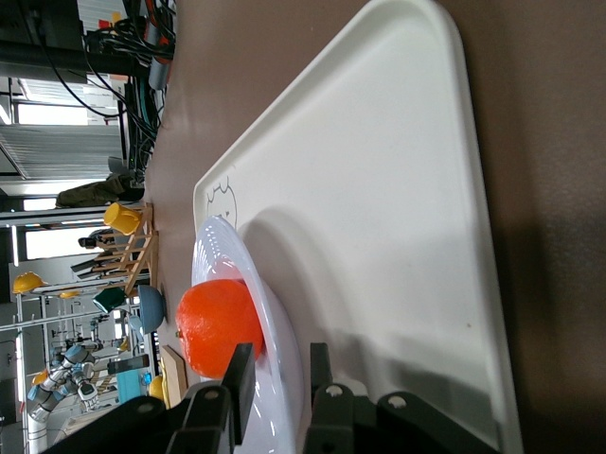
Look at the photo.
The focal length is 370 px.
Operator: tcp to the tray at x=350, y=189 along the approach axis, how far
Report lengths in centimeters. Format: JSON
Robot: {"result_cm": 1.7}
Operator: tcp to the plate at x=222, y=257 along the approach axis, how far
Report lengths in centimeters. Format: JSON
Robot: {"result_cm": 11.7}
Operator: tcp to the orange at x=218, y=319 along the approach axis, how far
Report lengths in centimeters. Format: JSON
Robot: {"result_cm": 7.0}
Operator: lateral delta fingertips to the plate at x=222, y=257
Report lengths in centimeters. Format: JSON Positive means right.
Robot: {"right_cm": -5.1}
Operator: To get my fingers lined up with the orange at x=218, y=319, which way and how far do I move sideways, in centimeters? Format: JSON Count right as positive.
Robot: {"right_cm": -4.4}
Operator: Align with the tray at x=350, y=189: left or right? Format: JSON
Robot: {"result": "right"}
